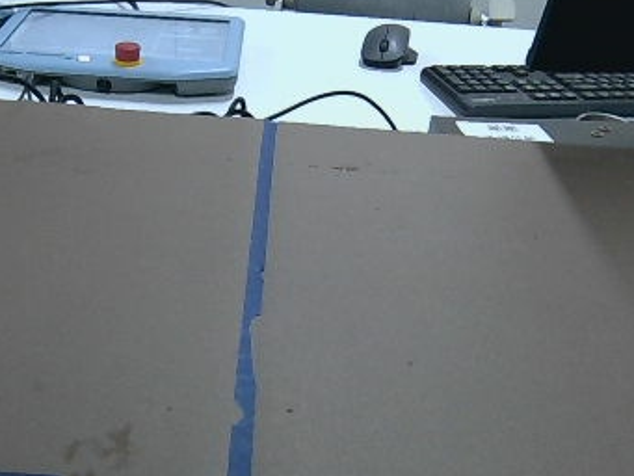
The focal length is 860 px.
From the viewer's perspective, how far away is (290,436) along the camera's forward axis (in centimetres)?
37.3

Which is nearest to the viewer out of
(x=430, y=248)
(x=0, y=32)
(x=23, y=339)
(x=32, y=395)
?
(x=32, y=395)

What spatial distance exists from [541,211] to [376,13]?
1.558m

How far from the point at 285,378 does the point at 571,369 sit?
146mm

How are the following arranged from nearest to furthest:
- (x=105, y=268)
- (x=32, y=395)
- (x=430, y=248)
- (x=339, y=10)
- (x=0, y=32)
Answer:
(x=32, y=395) < (x=105, y=268) < (x=430, y=248) < (x=0, y=32) < (x=339, y=10)

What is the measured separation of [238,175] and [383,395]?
9.35 inches

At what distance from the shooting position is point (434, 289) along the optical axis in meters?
0.494

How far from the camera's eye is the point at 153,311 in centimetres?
44.3

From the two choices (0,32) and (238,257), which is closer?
(238,257)

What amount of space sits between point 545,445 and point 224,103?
26.57 inches

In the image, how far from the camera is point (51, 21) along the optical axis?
3.562 feet

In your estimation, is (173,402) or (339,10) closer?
(173,402)

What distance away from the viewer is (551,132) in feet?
2.675

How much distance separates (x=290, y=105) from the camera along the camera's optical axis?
0.998 m

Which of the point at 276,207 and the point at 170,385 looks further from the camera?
the point at 276,207

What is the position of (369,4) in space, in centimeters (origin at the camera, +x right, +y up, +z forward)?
(11.7, 53.8, 206.6)

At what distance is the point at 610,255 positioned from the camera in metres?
0.552

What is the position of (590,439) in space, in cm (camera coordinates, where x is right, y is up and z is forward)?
(12.3, -9.2, 39.5)

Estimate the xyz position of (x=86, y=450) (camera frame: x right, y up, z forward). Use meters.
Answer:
(-0.097, -0.089, 0.350)

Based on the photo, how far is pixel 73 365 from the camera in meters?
0.397

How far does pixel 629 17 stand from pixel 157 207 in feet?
1.404

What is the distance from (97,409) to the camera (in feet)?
1.221

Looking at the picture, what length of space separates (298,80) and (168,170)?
1.648 ft
